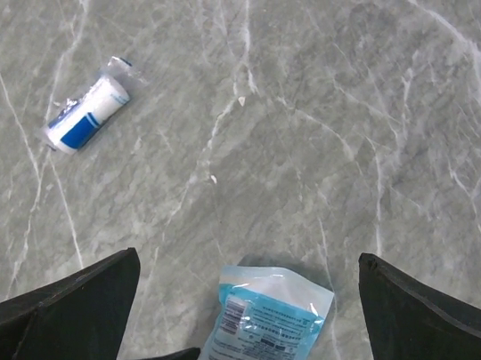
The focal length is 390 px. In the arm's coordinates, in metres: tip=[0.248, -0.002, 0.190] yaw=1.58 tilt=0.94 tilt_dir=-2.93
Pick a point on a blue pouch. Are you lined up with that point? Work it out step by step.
Blue pouch: pixel (275, 304)
Where the gripper would land if lowered vertically: (311, 241)
Error right in the image ≈ -0.026 m
Error up in the image ≈ -0.051 m
Image right, in the arm's axes = (cos(yaw), sin(yaw)) = (cos(1.58), sin(1.58)) = (-0.009, 1.000)
Image up, in the arm's axes = (-sin(yaw), cos(yaw)) = (-1.000, -0.009)
Move = error right × image right + error up × image up = -0.026 × (-0.009, 1.000) + (-0.051) × (-1.000, -0.009) = (0.051, -0.026) m
Goal = tip + move = (0.248, -0.002) + (0.051, -0.026) = (0.299, -0.028) m
Distance to move = √(0.051² + (-0.026)²) = 0.057 m
Lined up (within 0.02 m)? 0.057 ≥ 0.02, so no
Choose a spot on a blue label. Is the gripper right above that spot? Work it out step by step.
Blue label: pixel (84, 129)
Where the gripper would land if lowered vertically: (311, 241)
Error right in the image ≈ -0.205 m
Error up in the image ≈ 0.103 m
Image right, in the arm's axes = (cos(yaw), sin(yaw)) = (cos(1.58), sin(1.58)) = (-0.009, 1.000)
Image up, in the arm's axes = (-sin(yaw), cos(yaw)) = (-1.000, -0.009)
Move = error right × image right + error up × image up = -0.205 × (-0.009, 1.000) + 0.103 × (-1.000, -0.009) = (-0.101, -0.206) m
Goal = tip + move = (0.248, -0.002) + (-0.101, -0.206) = (0.147, -0.208) m
Distance to move = √((-0.101)² + (-0.206)²) = 0.229 m
Lined up (within 0.02 m)? 0.229 ≥ 0.02, so no
